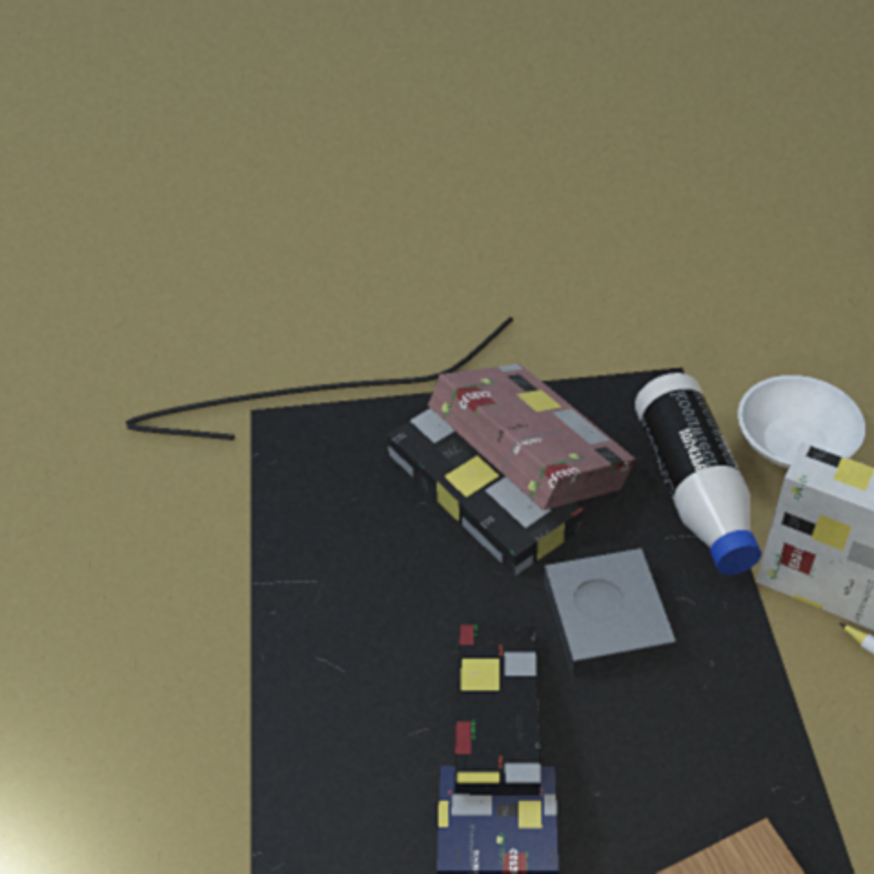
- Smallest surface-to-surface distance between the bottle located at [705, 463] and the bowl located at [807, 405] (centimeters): 1.7
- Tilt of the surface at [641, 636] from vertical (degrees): 89
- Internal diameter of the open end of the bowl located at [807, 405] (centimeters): 8.3
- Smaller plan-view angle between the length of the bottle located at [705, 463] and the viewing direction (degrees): 9
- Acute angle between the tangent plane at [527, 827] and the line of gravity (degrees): 90
